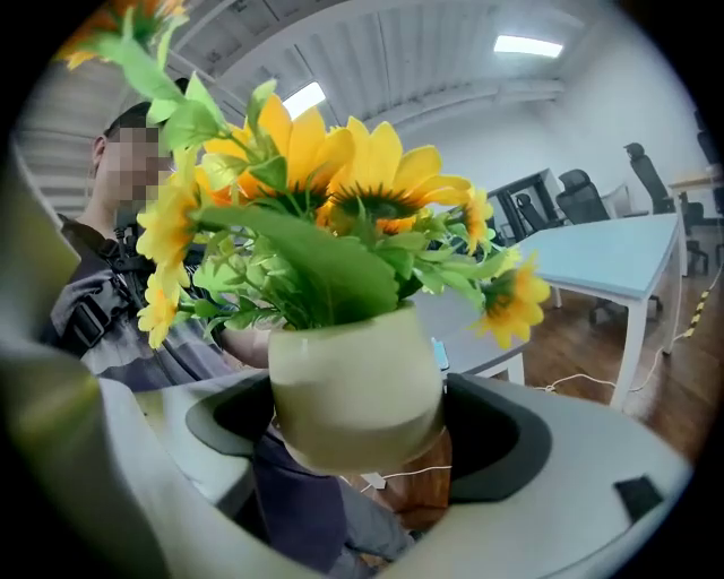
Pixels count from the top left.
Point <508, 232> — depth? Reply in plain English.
Looking through the camera, point <508, 232> is about 2.11 meters away.
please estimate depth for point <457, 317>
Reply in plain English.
The range from the camera to point <457, 317> is 0.65 meters.
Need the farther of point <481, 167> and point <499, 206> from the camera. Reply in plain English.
Depth comparison of point <481, 167> and point <499, 206>: the farther is point <499, 206>.
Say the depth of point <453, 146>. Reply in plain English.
The camera is separated from point <453, 146> by 1.78 meters.
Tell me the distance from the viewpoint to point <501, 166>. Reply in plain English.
In camera coordinates, point <501, 166> has a depth of 1.68 meters.
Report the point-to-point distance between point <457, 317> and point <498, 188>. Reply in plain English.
distance from point <457, 317> to point <498, 188> is roughly 2.39 meters
